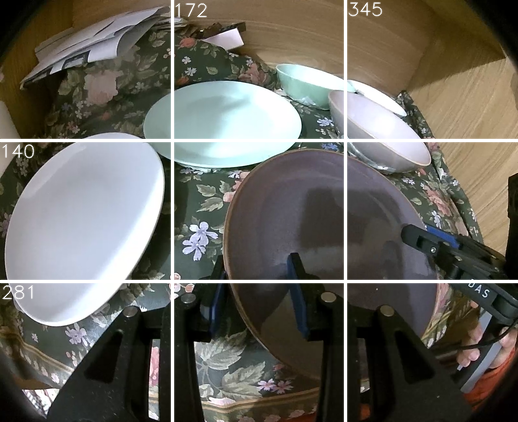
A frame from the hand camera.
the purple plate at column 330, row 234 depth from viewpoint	15.2 centimeters
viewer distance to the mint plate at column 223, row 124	21.8 centimeters
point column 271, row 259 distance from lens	12.7 centimeters
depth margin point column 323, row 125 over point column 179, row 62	6.7 centimeters
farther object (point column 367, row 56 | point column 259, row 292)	Point column 367, row 56
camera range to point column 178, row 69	20.0 centimeters
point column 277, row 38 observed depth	26.9 centimeters
